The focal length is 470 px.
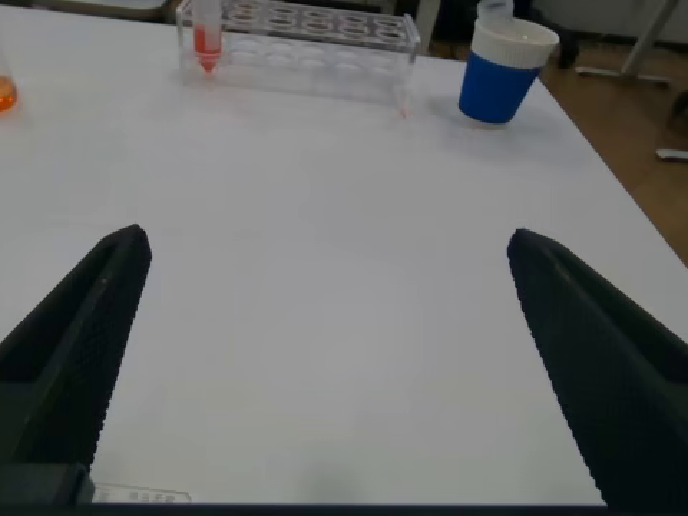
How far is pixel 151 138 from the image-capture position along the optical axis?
1.332 feet

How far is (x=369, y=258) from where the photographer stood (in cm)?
33.8

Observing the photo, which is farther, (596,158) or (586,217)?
(596,158)

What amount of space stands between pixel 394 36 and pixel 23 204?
1.299ft

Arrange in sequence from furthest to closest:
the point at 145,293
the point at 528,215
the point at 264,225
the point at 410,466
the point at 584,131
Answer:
the point at 584,131, the point at 528,215, the point at 264,225, the point at 145,293, the point at 410,466

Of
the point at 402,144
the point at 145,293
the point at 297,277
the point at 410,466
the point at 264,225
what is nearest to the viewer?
the point at 410,466

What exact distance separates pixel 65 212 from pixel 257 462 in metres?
0.232

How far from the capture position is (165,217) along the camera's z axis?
33.4cm

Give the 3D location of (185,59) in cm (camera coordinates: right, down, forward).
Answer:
(-17.5, -21.9, 49.9)

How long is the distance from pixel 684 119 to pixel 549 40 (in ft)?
8.833

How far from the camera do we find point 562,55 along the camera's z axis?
2.893 meters

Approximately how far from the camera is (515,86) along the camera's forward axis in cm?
47.3

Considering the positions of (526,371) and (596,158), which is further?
(596,158)

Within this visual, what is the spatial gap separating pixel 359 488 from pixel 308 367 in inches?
2.72

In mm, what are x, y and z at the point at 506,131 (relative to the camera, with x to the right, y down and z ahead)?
(172, -135, 518)

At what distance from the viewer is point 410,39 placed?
19.04 inches

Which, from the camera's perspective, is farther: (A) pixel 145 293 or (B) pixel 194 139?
(B) pixel 194 139

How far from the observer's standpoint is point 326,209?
0.371 m

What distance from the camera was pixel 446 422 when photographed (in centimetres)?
25.4

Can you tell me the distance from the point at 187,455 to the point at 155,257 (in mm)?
140

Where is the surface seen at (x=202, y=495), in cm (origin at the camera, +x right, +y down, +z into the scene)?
(-6.4, 10.8, 20.3)

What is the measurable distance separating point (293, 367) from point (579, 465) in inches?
6.19

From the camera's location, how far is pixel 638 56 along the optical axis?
9.234ft
